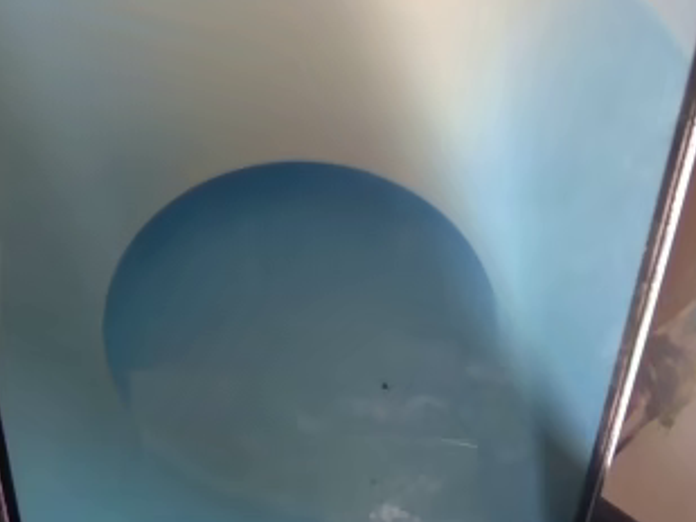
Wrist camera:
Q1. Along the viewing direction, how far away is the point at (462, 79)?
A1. about 6.8 centimeters

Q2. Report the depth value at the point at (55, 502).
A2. about 8.3 centimeters

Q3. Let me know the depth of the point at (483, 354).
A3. about 8.0 centimeters

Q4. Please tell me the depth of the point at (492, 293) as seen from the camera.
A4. about 7.7 centimeters

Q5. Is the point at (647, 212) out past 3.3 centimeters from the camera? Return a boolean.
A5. true

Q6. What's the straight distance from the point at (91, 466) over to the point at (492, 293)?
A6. about 4.9 centimeters

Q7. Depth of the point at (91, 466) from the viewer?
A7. about 8.2 centimeters

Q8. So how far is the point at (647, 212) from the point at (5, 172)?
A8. about 6.3 centimeters

